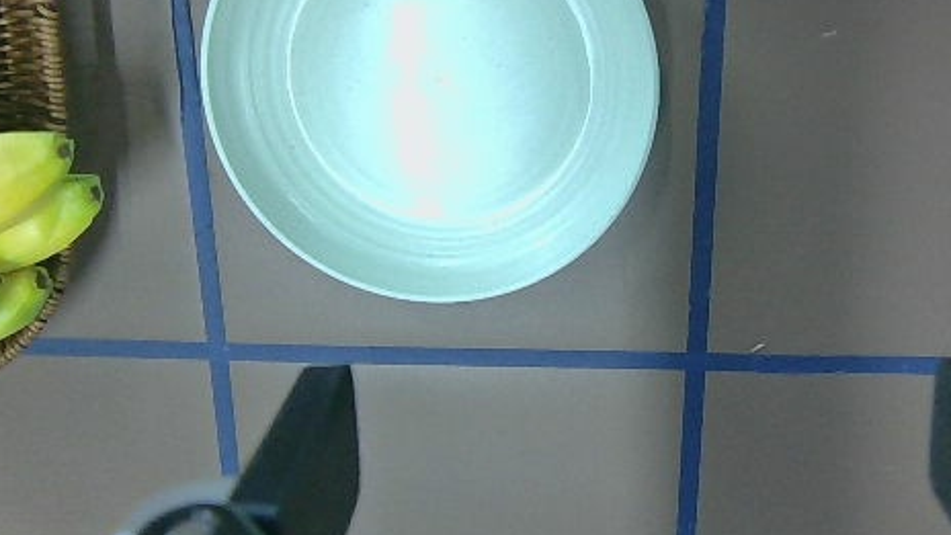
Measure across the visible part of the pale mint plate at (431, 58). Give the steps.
Real span ≈ 19.6 cm
Edges: (201, 75), (656, 75)
Apparent span = 656 - 201 = 455 px
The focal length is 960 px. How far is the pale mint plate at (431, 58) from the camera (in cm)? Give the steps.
Distance = focal length · real span / apparent span = 960 · 19.6 / 455 = 41.4 cm
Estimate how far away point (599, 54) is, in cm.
41.9
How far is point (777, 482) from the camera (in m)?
0.49
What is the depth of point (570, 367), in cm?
47.5
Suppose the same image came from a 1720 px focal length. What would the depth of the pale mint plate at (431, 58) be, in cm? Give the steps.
Distance = focal length · real span / apparent span = 1720 · 19.6 / 455 = 74.1 cm
